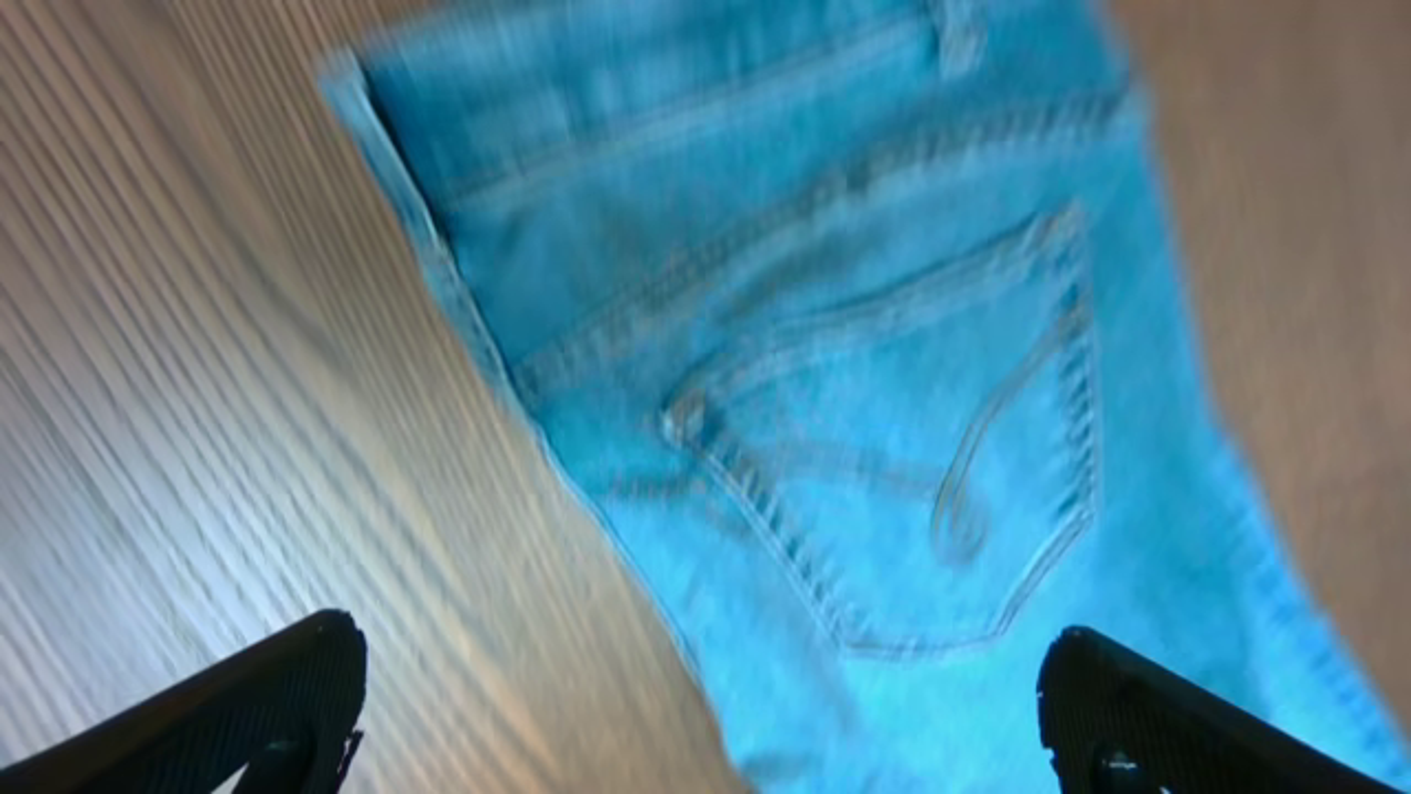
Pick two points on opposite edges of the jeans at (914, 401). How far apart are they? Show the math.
True span: about 23.0 cm
Edges: (604, 526), (1179, 296)
Span in the image = sqrt((1179 - 604)^2 + (526 - 296)^2) = 619 px
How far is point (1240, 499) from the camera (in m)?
0.29
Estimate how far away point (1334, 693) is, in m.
0.32
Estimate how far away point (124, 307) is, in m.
0.21
